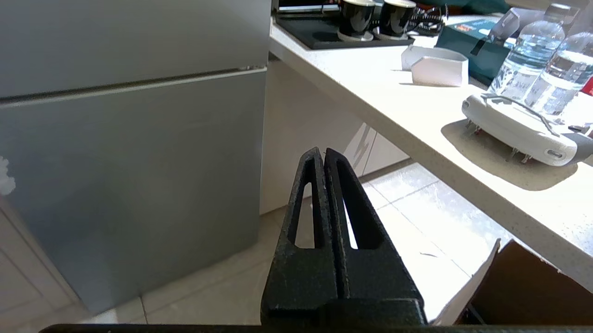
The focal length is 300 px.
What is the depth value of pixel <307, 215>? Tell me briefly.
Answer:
The camera is separated from pixel <307, 215> by 139.8 cm.
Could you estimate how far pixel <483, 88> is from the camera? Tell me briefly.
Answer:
Pixel <483, 88> is at a depth of 72.9 cm.
